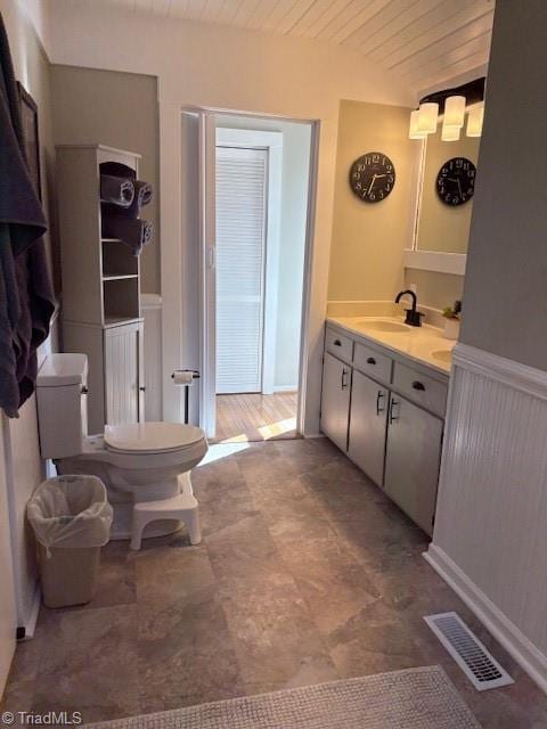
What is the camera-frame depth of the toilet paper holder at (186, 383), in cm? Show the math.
Opposite edges: (196, 370), (184, 423)
Actual size across the line of sight ≈ 32.6 cm
Size in the image = √((196 - 184)² + (423 - 370)²) = 54 px
Focal length ≈ 560 px
Depth = focal length × actual size / size in the image = 560 × 32.6 / 54 = 338.1 cm
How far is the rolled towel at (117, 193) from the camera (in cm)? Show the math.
Opposite edges: (100, 191), (135, 191)
Actual size across the line of sight ≈ 16.2 cm
Size in the image = 135 - 100 = 35 px
Depth = focal length × actual size / size in the image = 560 × 16.2 / 35 = 259.2 cm
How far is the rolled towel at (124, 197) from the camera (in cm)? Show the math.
Opposite edges: (101, 198), (152, 198)
Actual size across the line of sight ≈ 26.0 cm
Size in the image = 152 - 101 = 51 px
Depth = focal length × actual size / size in the image = 560 × 26.0 / 51 = 285.5 cm
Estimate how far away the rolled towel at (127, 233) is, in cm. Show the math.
Opposite edges: (102, 232), (152, 232)
Actual size across the line of sight ≈ 25.4 cm
Size in the image = 152 - 102 = 50 px
Depth = focal length × actual size / size in the image = 560 × 25.4 / 50 = 284.5 cm
